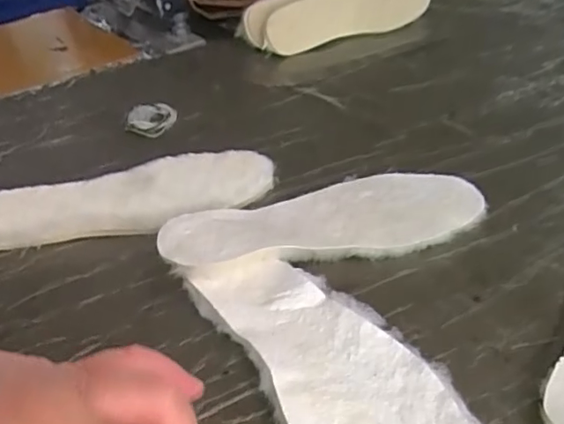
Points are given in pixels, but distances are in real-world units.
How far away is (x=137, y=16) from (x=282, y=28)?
32.7 centimetres

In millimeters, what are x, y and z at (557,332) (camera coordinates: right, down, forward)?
(188, 82, 385)

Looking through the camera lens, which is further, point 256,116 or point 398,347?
point 256,116

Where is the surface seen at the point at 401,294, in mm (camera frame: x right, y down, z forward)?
(90, 62, 422)

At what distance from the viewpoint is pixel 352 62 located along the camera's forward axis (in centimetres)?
75.9

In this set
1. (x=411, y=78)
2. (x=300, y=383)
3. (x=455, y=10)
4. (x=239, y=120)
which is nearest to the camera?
(x=300, y=383)

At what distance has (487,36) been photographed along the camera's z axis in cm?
78.8

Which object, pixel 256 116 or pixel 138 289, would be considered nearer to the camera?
pixel 138 289

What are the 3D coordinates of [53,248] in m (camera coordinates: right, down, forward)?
(-0.198, 0.031, 0.475)

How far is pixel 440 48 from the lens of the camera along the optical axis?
2.568 ft

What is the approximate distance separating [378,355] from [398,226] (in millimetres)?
141

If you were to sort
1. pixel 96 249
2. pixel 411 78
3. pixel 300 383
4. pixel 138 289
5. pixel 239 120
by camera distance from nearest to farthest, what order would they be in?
pixel 300 383, pixel 138 289, pixel 96 249, pixel 239 120, pixel 411 78

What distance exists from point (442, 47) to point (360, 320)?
540 mm

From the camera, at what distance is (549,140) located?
0.577 m

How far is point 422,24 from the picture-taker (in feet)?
2.749

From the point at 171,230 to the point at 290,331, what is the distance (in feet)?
0.416

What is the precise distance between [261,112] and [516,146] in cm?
27.8

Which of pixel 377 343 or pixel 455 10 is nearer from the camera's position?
pixel 377 343

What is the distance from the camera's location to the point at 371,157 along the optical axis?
57.9 centimetres

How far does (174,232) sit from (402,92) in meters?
0.380

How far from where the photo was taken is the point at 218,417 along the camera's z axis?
345 millimetres

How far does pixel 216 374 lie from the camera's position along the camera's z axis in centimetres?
36.8

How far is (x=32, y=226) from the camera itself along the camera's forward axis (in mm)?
475
